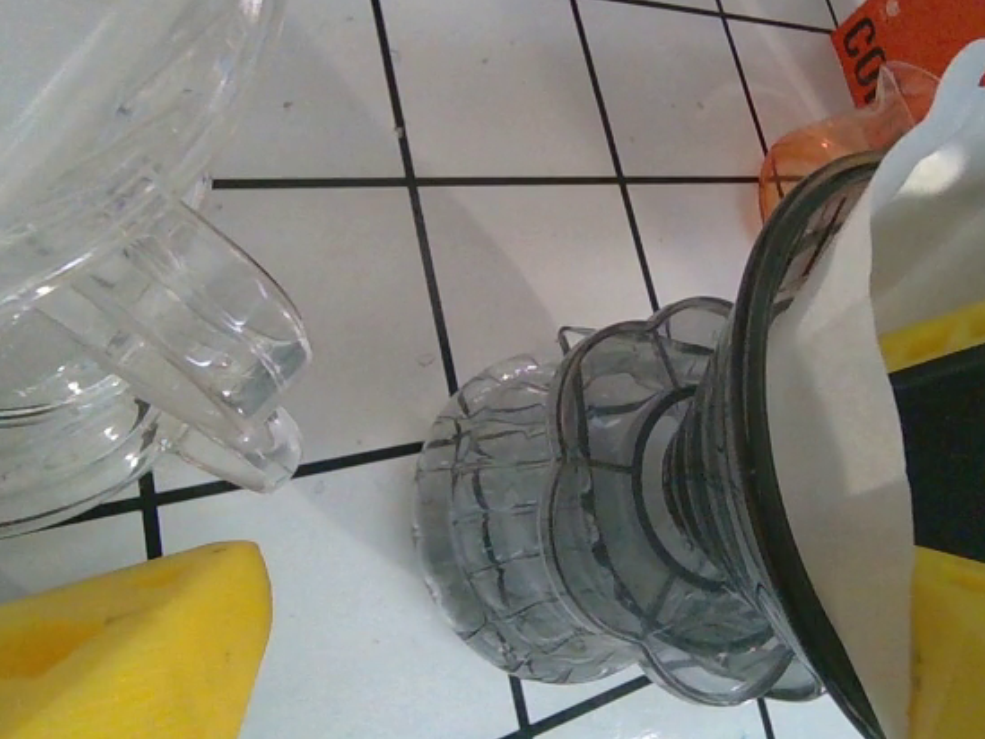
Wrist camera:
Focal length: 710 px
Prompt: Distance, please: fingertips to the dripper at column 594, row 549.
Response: 67 mm.

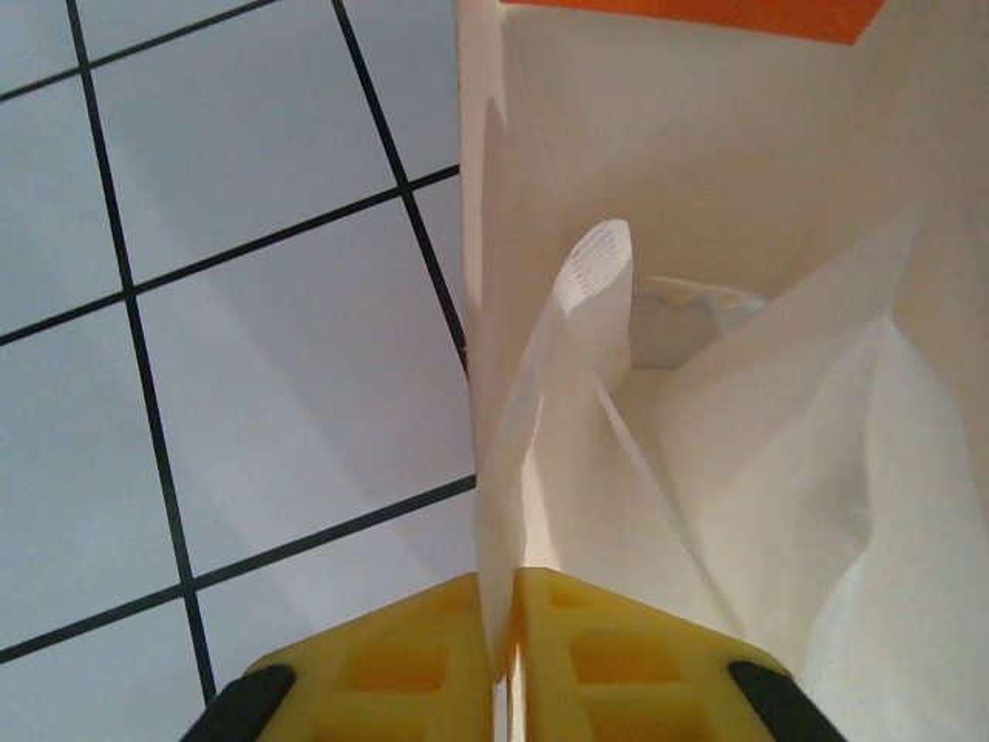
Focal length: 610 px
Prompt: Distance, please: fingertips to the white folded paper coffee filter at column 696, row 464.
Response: 88 mm.

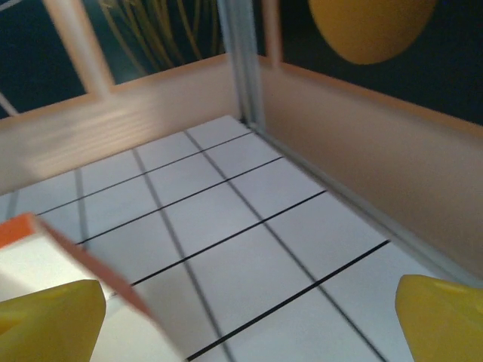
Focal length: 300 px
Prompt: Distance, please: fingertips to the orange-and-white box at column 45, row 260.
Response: 189 mm.

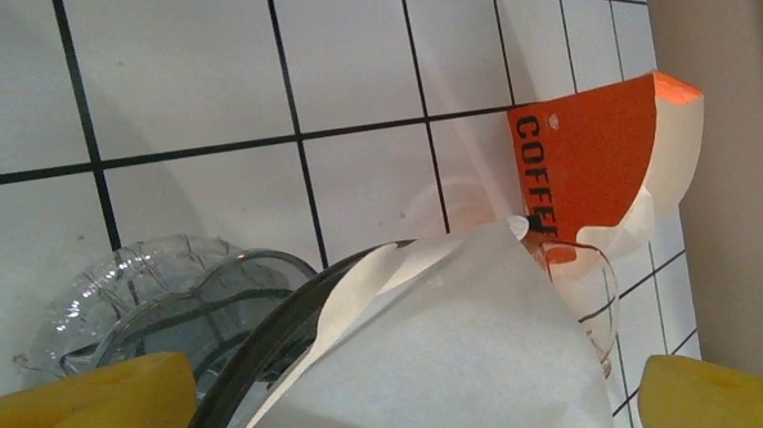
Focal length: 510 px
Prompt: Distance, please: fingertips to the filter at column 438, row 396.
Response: 29 mm.

